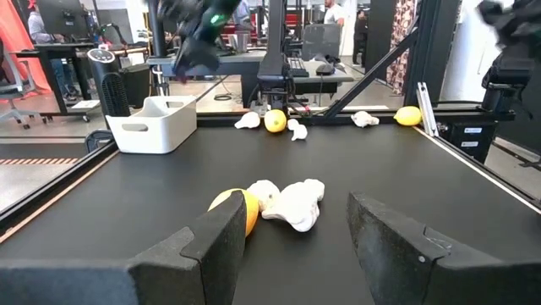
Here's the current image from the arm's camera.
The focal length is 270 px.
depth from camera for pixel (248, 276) Looks like 29.1 centimetres.
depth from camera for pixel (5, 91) Looks like 339.5 centimetres.
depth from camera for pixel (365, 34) Looks like 456.2 centimetres.
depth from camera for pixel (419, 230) Looks like 7.1 centimetres.
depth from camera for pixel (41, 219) Looks like 38.9 centimetres.
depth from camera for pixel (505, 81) Looks like 67.4 centimetres.
